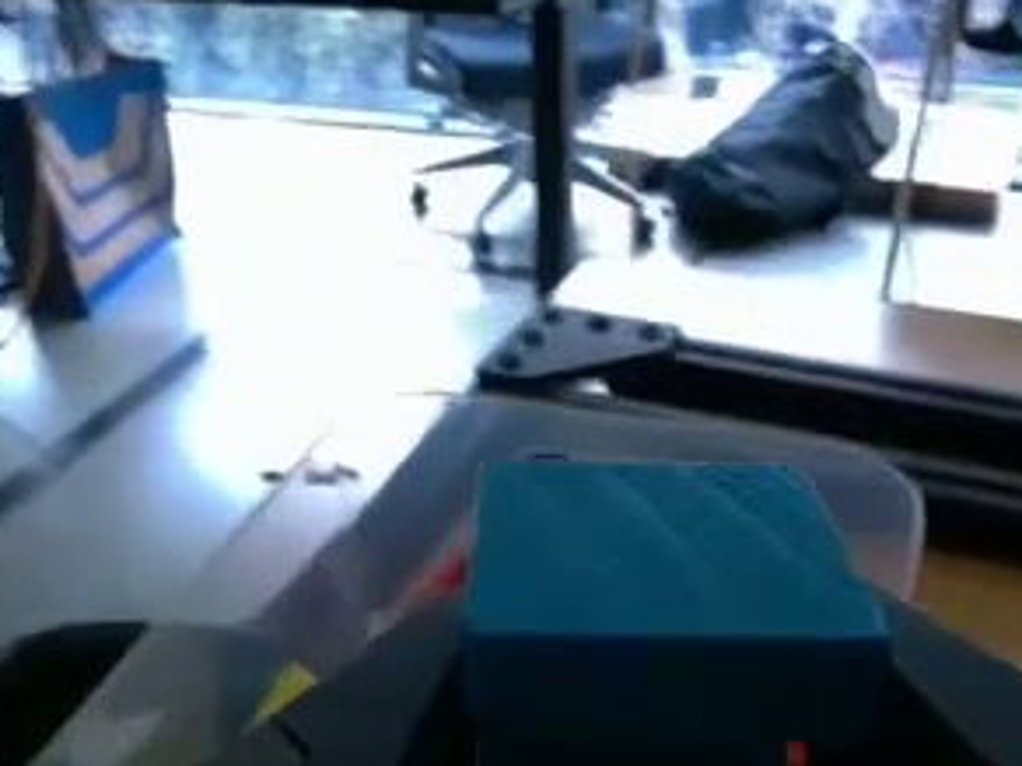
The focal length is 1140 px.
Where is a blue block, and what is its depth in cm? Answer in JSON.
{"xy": [670, 613], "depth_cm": 8.1}
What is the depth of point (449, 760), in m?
0.081
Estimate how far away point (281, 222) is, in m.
2.975
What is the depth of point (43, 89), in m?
2.387
